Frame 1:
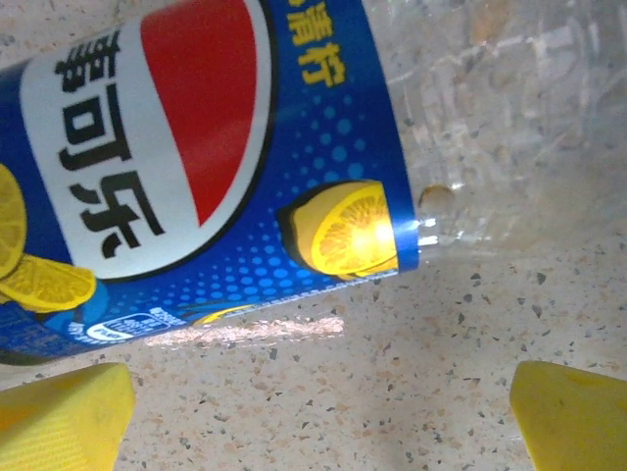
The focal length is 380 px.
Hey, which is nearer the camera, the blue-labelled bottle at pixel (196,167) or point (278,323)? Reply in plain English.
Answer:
The blue-labelled bottle at pixel (196,167).
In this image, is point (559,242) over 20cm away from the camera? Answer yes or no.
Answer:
no
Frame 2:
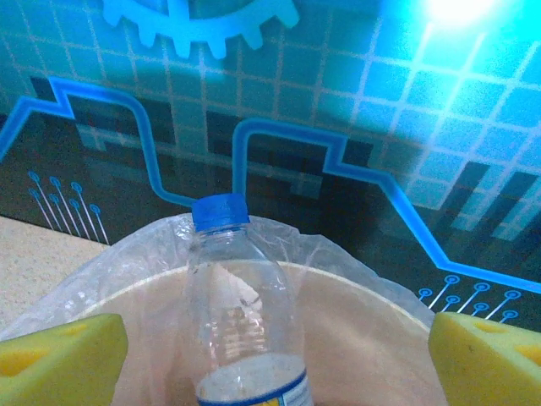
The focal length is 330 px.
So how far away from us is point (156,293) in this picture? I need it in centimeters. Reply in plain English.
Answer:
19.5cm from the camera.
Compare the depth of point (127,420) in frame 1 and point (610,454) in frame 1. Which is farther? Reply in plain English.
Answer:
Point (127,420) in frame 1 is farther.
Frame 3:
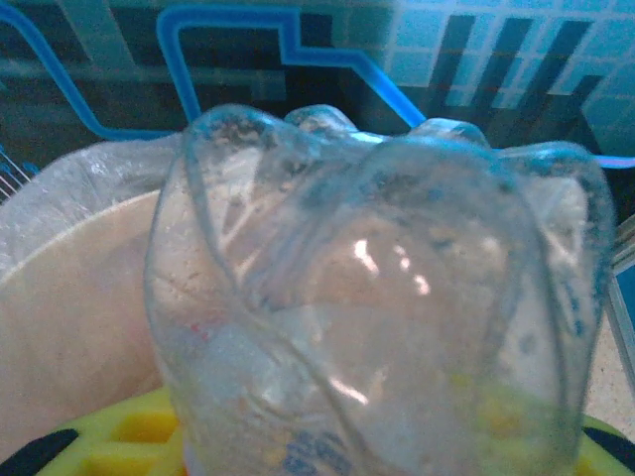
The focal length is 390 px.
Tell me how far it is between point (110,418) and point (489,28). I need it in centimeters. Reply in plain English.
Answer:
34.4cm
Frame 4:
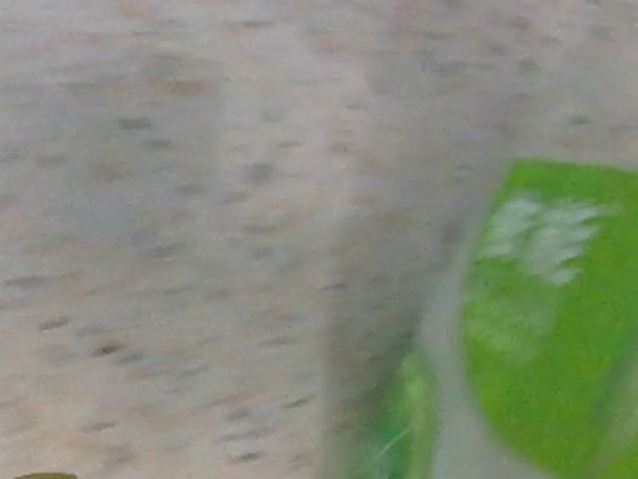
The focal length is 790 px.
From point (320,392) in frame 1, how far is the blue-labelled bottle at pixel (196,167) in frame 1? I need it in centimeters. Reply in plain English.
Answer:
The distance is about 9.6cm.
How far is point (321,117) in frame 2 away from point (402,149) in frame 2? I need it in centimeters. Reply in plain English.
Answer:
~8.4cm
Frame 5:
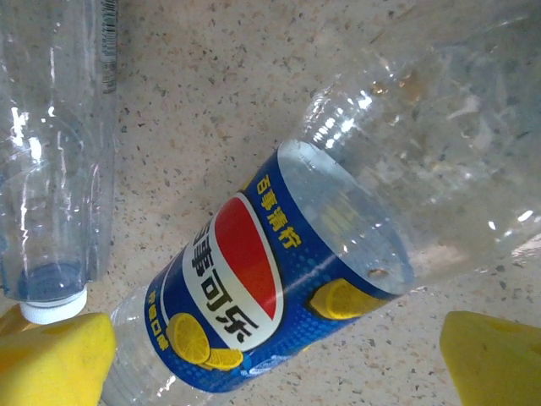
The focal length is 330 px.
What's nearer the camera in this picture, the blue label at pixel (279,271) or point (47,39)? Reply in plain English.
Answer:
Looks like the blue label at pixel (279,271).
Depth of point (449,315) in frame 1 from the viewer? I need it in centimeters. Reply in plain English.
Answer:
Somewhere near 11.4cm.
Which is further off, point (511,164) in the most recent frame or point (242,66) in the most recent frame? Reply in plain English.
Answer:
Point (242,66) in the most recent frame is the farther one.
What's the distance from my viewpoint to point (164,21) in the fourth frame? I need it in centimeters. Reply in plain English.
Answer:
Depth: 13.0cm.
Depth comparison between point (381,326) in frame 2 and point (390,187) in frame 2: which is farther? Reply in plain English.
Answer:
It would be point (390,187) in frame 2.
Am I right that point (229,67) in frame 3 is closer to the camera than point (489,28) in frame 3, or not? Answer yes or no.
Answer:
no
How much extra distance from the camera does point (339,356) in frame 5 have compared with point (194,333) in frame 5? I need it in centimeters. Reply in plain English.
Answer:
Point (339,356) in frame 5 is 5.4cm farther back.
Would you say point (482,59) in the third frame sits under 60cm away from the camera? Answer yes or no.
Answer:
yes
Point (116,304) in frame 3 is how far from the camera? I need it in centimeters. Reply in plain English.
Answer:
24.7cm.
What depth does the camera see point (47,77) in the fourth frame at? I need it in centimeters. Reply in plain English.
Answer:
Approximately 12.8cm.
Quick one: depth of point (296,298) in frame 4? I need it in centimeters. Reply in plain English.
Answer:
Close to 14.2cm.
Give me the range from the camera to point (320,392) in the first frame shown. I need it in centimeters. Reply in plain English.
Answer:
About 12.4cm.
